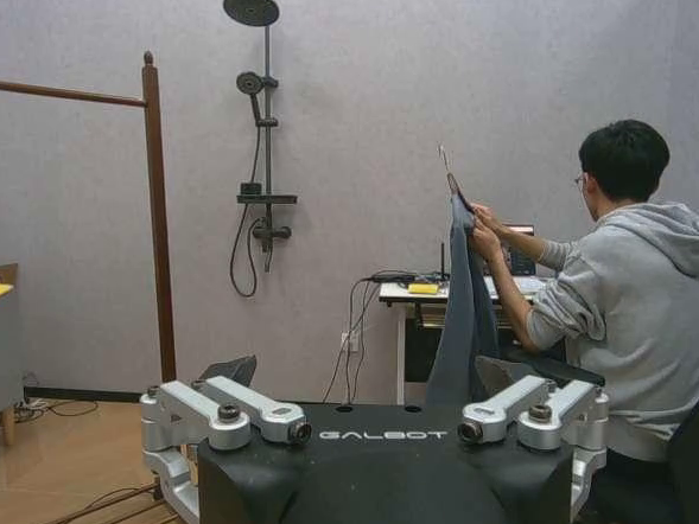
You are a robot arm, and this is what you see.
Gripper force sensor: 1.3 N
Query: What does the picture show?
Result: A person in a grey hoodie holds up a bluish garment on a hanger near a desk, with a black shower set on the wall and a robot gripper in the foreground.
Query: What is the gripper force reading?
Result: 1.3 N
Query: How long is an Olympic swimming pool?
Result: 50 metres
Query: Looking from the camera, how much further away is the spot at x=23, y=507 than the seated person at pixel x=629, y=302 (m)?
Result: 0.63
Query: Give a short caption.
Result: Person handling clothing on a hanger
